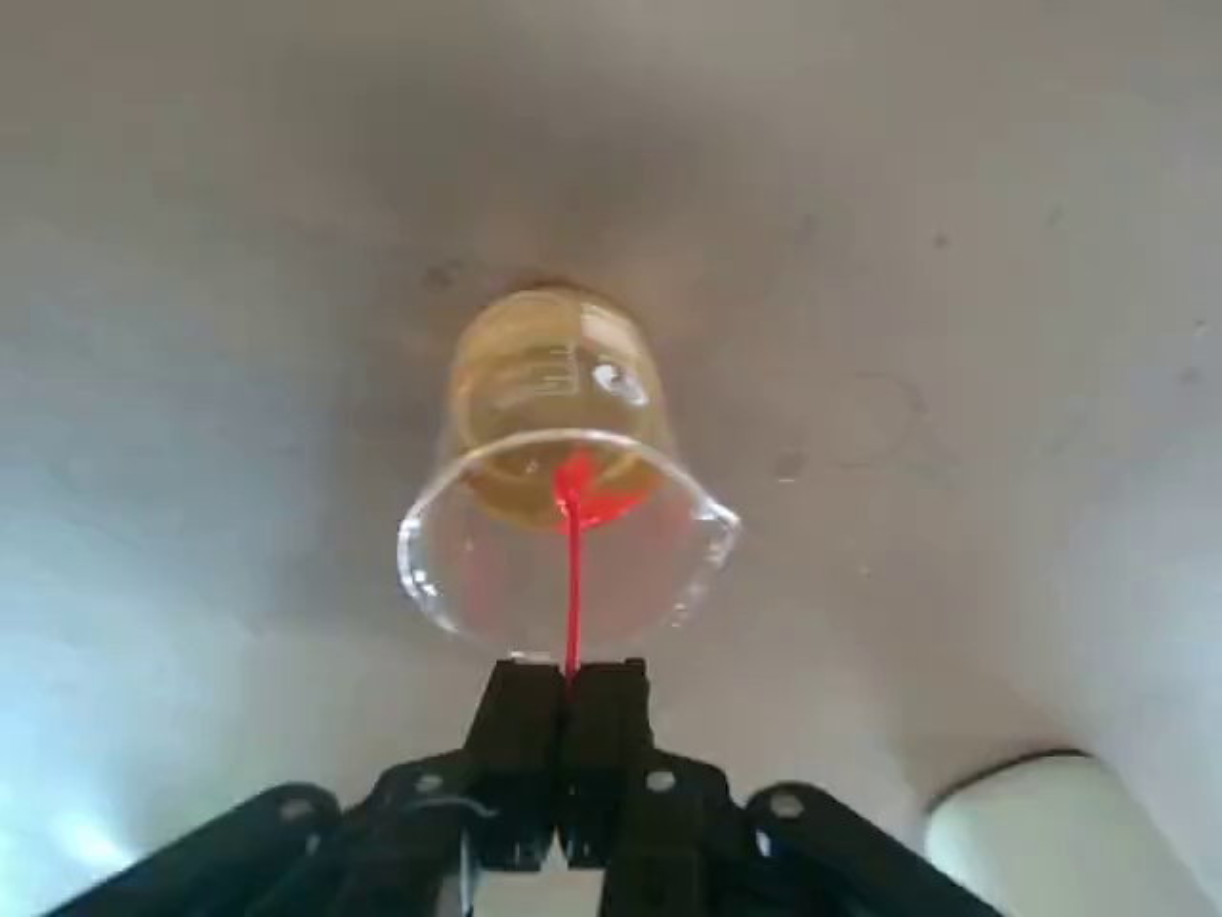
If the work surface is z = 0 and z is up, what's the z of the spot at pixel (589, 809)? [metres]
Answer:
0.171
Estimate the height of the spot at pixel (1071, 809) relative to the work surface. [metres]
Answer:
0.035
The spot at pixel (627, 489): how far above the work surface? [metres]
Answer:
0.046
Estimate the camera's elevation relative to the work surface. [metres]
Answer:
0.231
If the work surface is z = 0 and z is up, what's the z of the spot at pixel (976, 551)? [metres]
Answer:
0.000
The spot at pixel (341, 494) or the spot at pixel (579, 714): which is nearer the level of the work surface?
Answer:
spot at pixel (341, 494)
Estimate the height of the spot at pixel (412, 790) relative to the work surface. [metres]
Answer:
0.173
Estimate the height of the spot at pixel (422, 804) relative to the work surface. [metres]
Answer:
0.177
